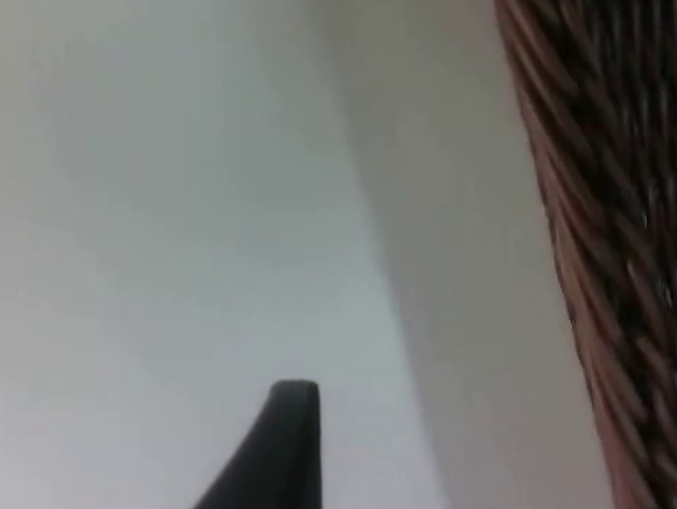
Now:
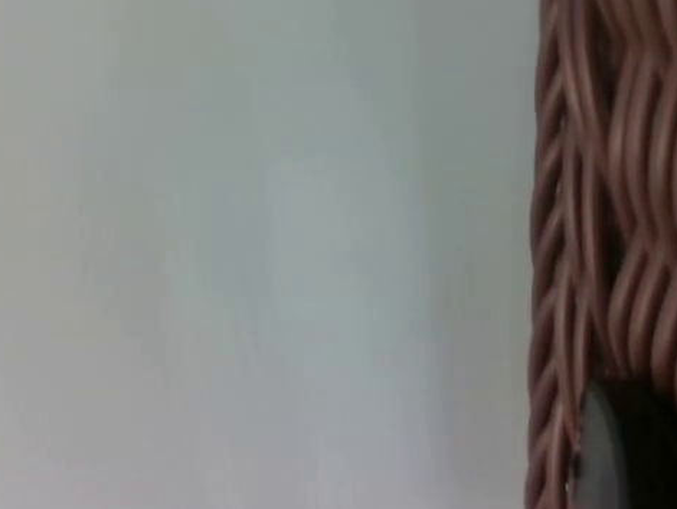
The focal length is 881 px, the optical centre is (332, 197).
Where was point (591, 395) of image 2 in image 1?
on the gripper
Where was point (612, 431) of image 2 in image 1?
on the gripper
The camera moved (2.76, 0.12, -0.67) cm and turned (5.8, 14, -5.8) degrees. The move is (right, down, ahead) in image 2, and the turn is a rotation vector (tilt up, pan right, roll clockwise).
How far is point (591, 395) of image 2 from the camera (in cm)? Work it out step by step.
Same point in image 1: it moves with the camera, so can't triangulate
Depth by eye ≈ 13.6 cm
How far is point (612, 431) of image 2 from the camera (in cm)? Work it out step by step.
Same point in image 1: it moves with the camera, so can't triangulate
Depth by eye ≈ 12.4 cm
